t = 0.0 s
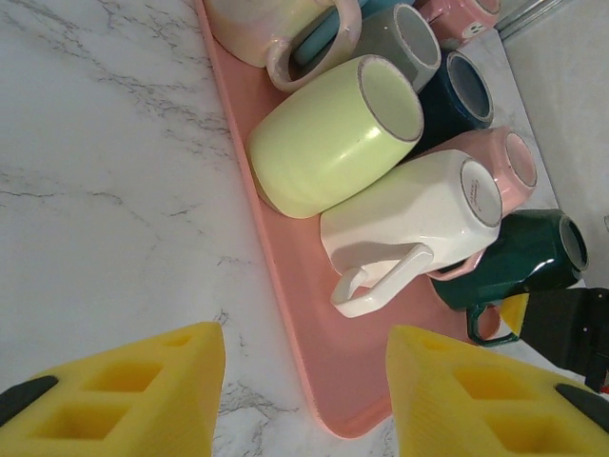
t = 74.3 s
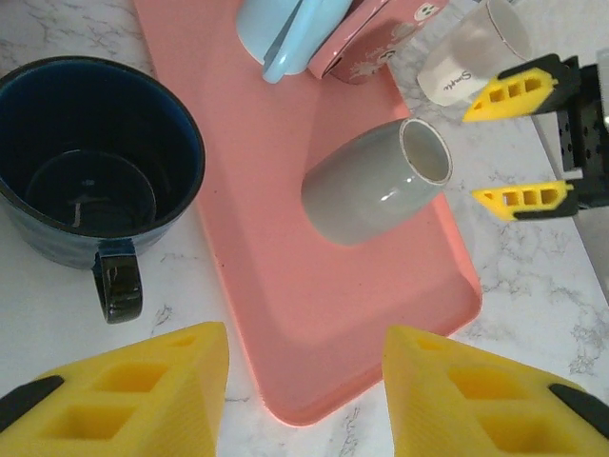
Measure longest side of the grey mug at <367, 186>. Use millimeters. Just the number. 120
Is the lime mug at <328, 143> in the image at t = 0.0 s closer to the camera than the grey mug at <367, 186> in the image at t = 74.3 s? Yes
